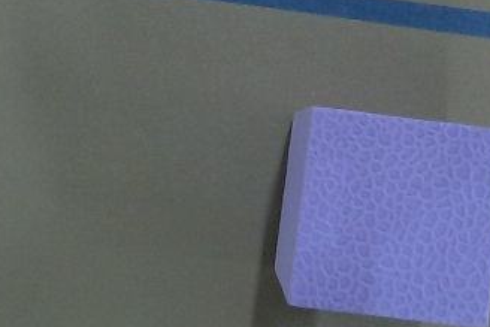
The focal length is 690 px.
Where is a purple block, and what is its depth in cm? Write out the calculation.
Pixel: (392, 209)
Opposite edges: (379, 314), (403, 119)
Size in pixels = √((403 - 379)² + (314 - 119)²) = 196 px
True size ≈ 5.9 cm
Depth = focal length · true size / size in pixels = 690 · 5.9 / 196 = 20.8 cm
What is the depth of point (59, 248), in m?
0.27
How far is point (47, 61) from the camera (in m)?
0.27
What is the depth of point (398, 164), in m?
0.21
